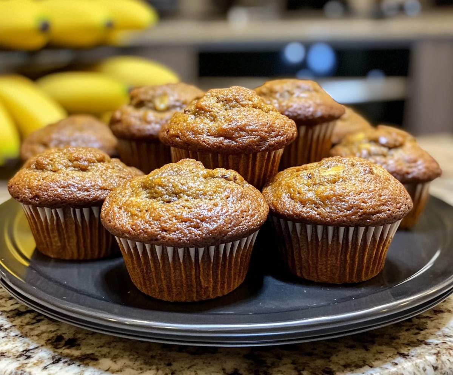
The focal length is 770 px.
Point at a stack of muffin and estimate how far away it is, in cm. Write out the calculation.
Location: (224, 187)
Edge pixels: (8, 187), (439, 174)
Apparent span = sqrt((439 - 8)^2 + (187 - 174)^2) = 431 px
True span ≈ 22.2 cm
Distance = focal length * true span / apparent span = 770 * 22.2 / 431 = 39.7 cm
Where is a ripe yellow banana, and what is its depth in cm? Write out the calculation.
Location: (85, 91)
Edge pixels: (38, 84), (127, 98)
Apparent span = sqrt((127 - 38)^2 + (98 - 84)^2) = 90 px
True span ≈ 8.3 cm
Distance = focal length * true span / apparent span = 770 * 8.3 / 90 = 71.0 cm
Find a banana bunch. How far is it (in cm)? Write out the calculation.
Location: (104, 84)
Edge pixels: (47, 93), (172, 70)
Apparent span = sqrt((172 - 47)^2 + (93 - 70)^2) = 127 px
True span ≈ 11.8 cm
Distance = focal length * true span / apparent span = 770 * 11.8 / 127 = 71.5 cm
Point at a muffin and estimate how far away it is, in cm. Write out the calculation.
Location: (186, 230)
Edge pixels: (108, 230), (259, 227)
Apparent span = sqrt((259 - 108)^2 + (230 - 227)^2) = 151 px
True span ≈ 7.2 cm
Distance = focal length * true span / apparent span = 770 * 7.2 / 151 = 36.7 cm
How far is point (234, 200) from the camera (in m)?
0.36
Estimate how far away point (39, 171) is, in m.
0.41
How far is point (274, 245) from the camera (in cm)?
40.3
